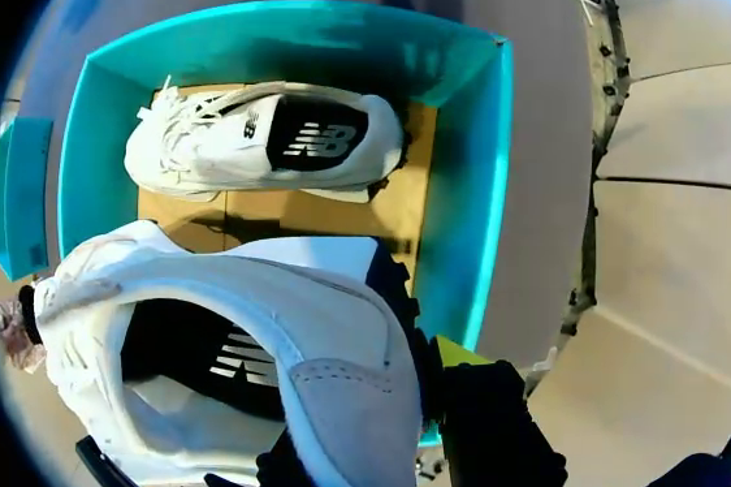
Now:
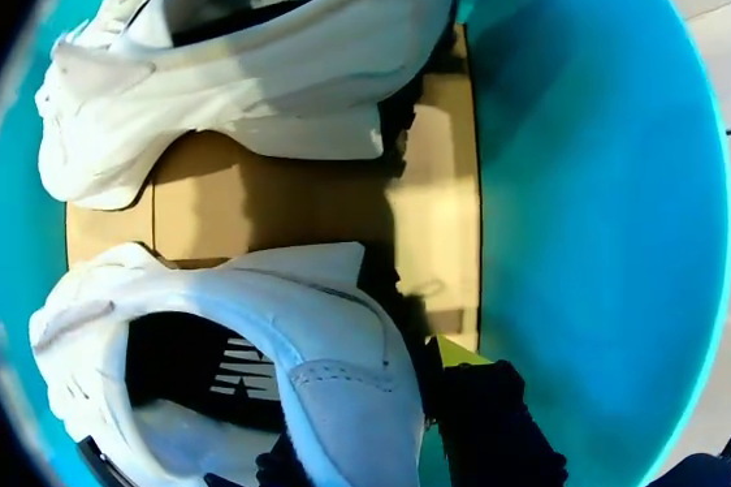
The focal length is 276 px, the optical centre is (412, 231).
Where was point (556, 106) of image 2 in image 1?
[450, 195]
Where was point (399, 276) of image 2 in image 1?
hidden
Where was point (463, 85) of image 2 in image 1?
[425, 150]
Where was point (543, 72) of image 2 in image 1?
[452, 172]
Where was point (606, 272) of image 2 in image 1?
[445, 281]
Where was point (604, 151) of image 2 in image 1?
[455, 229]
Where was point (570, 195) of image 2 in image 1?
[443, 242]
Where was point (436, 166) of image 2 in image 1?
[397, 201]
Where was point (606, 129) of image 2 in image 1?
[458, 219]
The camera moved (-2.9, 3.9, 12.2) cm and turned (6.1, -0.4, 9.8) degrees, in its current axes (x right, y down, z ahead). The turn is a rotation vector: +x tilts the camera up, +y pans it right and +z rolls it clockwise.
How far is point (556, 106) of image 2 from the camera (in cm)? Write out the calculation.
In image 1: (450, 195)
Lens distortion: too large to triangulate
Depth ≈ 9.0 cm
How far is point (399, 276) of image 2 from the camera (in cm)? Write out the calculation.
In image 1: hidden, so can't triangulate
Depth ≈ 15.1 cm
